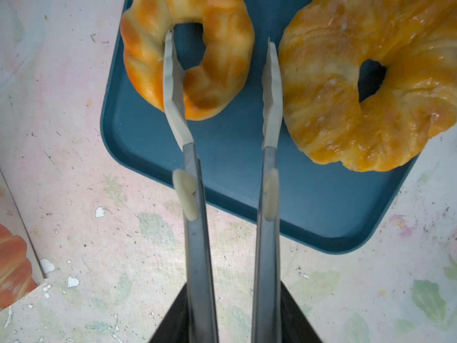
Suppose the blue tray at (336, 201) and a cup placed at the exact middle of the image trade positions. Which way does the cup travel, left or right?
right
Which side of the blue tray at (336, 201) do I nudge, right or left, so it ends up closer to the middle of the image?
right
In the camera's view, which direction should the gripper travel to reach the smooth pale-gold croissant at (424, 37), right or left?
right
